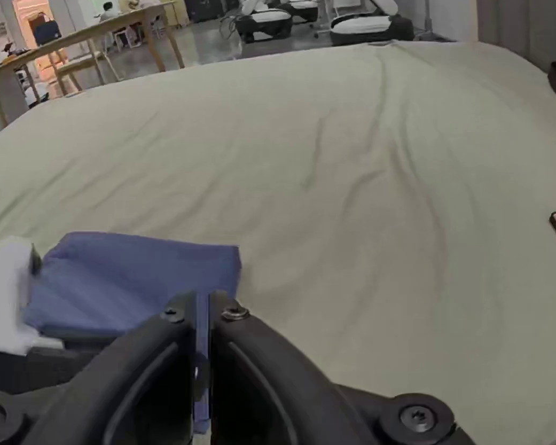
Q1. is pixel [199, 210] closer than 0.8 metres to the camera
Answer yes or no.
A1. Yes

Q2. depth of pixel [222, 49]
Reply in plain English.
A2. Seen from the camera, pixel [222, 49] lies at a depth of 3.43 metres.

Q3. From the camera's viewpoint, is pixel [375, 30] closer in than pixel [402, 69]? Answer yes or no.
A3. No

